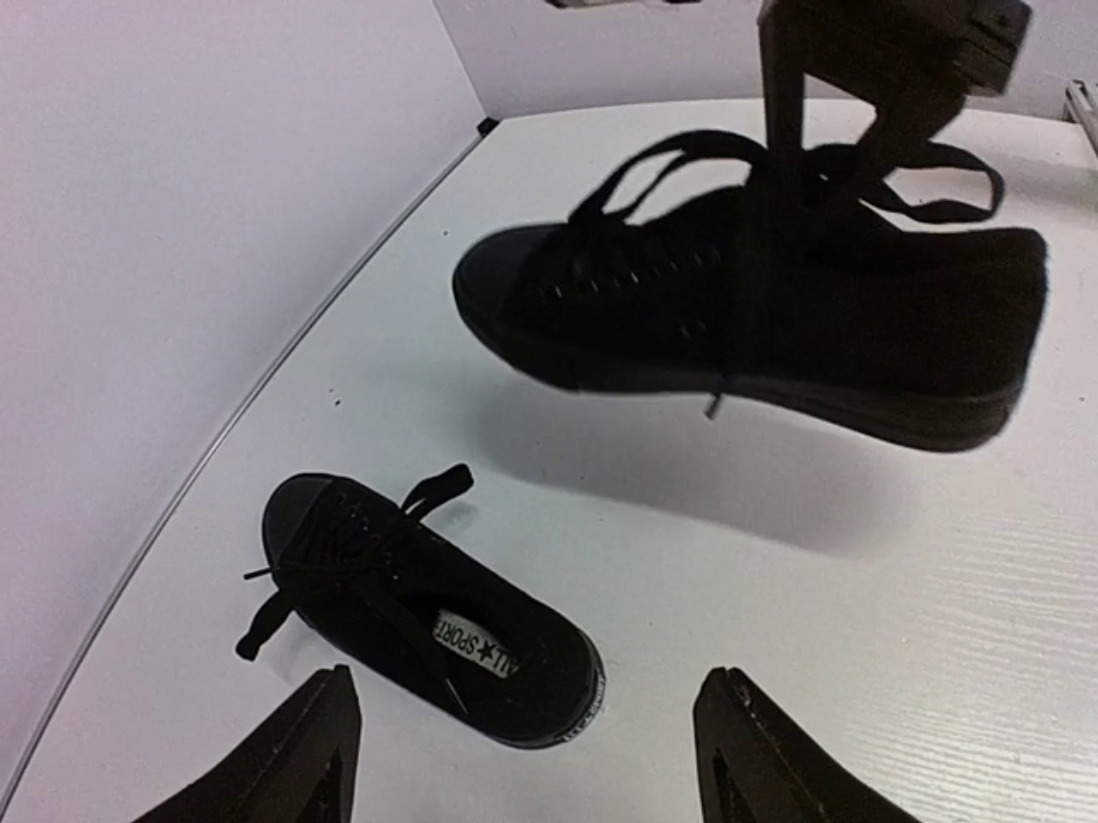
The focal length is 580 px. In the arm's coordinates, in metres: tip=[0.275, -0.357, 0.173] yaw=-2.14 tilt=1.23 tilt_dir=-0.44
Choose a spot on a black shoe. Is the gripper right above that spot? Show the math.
Black shoe: pixel (386, 590)
Going straight down, the gripper lands at: (674, 781)
Gap right in the picture ≈ -0.113 m
Gap up in the picture ≈ 0.086 m
Picture right, in the arm's axes = (cos(yaw), sin(yaw)) = (cos(-2.14), sin(-2.14)) = (-0.539, -0.842)
Picture up, in the arm's axes = (-sin(yaw), cos(yaw)) = (0.842, -0.539)
Move = gap right · picture right + gap up · picture up = -0.113 · (-0.539, -0.842) + 0.086 · (0.842, -0.539) = (0.133, 0.049) m
New position = tip + move = (0.275, -0.357) + (0.133, 0.049) = (0.408, -0.308) m
Distance to move = √(0.133² + 0.049²) = 0.142 m
Lined up (within 0.02 m)? 0.142 ≥ 0.02, so no
